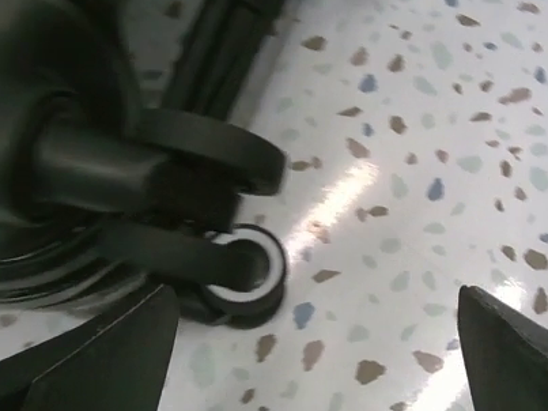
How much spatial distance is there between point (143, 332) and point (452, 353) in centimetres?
27.0

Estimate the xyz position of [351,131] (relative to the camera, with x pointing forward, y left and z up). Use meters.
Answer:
(0.403, -0.060, 0.057)

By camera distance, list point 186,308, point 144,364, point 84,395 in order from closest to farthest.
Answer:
point 84,395 → point 144,364 → point 186,308

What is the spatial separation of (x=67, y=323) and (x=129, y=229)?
0.191 m

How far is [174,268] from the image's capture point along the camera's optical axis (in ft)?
0.631

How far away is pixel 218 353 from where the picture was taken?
1.129 feet

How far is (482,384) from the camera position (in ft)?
0.389

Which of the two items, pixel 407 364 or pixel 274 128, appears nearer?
pixel 407 364

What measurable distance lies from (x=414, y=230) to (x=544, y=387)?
0.975 feet

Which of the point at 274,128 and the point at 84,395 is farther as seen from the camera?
the point at 274,128

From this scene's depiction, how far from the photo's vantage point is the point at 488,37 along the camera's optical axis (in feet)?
1.433

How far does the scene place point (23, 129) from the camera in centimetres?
16.8

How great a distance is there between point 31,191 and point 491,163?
12.85 inches

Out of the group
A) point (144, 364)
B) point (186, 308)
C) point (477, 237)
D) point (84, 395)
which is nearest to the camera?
point (84, 395)

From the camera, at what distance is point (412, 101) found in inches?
16.26

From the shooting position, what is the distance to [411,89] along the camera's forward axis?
1.369ft

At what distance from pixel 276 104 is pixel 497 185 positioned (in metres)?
0.180

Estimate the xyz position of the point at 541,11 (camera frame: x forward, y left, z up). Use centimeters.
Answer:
(44.8, -24.0, 17.5)

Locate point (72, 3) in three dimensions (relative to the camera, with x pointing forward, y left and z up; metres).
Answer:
(0.181, 0.065, 0.065)

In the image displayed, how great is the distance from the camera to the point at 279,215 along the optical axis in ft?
1.241

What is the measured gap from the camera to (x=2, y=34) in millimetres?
169

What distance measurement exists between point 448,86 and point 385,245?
0.489 ft

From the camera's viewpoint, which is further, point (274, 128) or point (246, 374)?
point (274, 128)
